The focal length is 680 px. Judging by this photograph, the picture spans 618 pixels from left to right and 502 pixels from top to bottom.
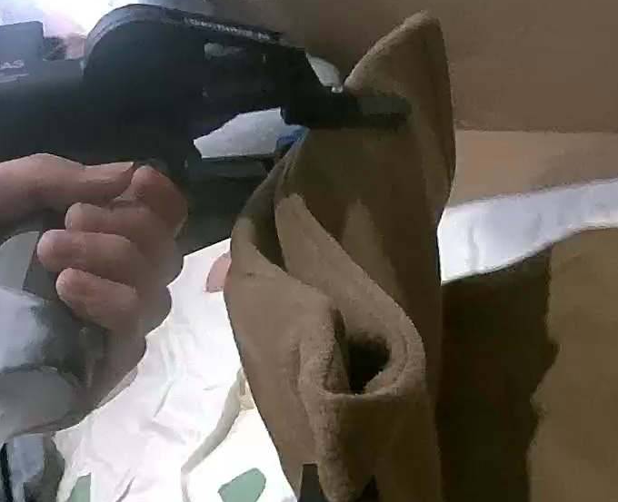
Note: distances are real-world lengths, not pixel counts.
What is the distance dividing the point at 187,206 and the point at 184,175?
16mm

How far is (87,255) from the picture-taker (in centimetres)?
21.6

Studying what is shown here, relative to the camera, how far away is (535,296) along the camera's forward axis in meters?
0.41

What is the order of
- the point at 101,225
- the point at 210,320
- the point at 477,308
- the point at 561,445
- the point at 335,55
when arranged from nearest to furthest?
the point at 101,225 → the point at 561,445 → the point at 477,308 → the point at 210,320 → the point at 335,55

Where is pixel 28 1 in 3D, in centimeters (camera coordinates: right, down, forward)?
(-39.0, -35.5, 84.6)

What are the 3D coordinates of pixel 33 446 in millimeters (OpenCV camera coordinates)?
(-287, 193, 637)

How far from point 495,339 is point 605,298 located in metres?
0.07

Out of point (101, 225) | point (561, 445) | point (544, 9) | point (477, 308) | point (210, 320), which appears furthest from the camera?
point (210, 320)

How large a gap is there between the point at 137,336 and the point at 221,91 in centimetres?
9.7

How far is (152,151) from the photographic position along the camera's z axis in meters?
0.26

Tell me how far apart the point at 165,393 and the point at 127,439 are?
0.06m

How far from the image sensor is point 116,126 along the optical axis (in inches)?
9.79

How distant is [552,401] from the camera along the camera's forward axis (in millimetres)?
346

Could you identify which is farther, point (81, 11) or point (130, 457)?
point (81, 11)

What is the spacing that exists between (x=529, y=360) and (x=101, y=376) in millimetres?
255

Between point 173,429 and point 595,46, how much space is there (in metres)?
0.48

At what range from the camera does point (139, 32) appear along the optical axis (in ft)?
0.75

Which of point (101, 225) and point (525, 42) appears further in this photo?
point (525, 42)

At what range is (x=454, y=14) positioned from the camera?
0.61 metres

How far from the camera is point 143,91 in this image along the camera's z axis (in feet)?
0.80

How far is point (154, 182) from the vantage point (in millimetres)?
238

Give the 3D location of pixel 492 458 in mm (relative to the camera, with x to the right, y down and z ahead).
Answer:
(99, 111, 344)

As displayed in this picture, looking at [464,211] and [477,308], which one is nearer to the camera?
[477,308]
